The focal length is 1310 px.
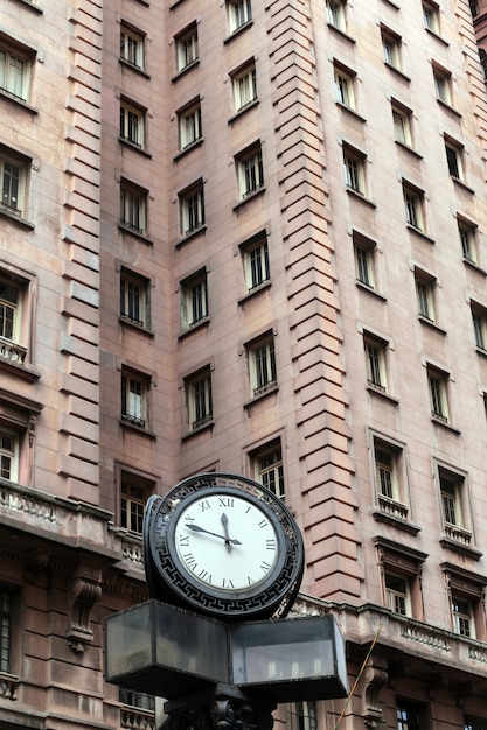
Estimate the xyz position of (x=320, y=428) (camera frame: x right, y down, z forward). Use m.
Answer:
(2.12, 1.75, 35.88)

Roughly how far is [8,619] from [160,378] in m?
13.8

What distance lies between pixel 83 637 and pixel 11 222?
10799 mm

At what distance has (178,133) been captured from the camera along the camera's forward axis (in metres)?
46.1

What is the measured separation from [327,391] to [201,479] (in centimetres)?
2526

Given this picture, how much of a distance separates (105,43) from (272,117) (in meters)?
6.92

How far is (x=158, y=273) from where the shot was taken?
140 feet

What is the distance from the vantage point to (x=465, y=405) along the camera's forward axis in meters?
42.9

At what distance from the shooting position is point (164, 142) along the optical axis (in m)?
46.2

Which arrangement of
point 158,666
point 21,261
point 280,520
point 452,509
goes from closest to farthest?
point 158,666 < point 280,520 < point 21,261 < point 452,509

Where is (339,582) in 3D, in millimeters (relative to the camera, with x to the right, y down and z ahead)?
(2467, 5610, 33656)

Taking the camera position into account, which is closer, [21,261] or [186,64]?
[21,261]

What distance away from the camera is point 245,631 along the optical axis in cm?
1017

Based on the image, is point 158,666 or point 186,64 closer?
point 158,666

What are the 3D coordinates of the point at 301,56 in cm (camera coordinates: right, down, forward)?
(193, -1019, 4309)

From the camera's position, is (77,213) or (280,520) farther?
(77,213)

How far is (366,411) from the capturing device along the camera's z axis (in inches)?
1497

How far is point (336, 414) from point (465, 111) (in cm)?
2066

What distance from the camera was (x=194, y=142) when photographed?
148 feet

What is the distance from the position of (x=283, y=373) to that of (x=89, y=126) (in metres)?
8.98

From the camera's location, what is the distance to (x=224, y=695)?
31.8 feet

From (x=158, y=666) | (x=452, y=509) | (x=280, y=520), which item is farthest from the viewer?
(x=452, y=509)

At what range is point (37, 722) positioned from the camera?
2666 centimetres
